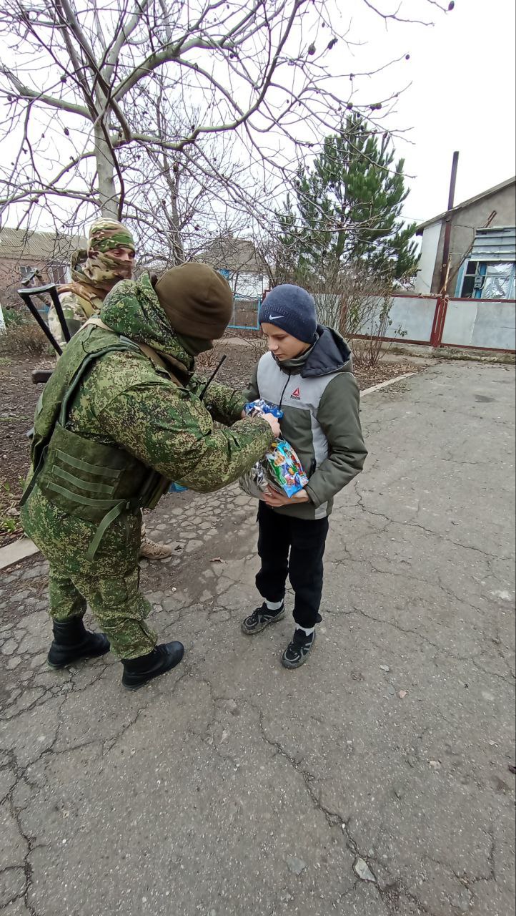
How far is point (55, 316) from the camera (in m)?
1.84
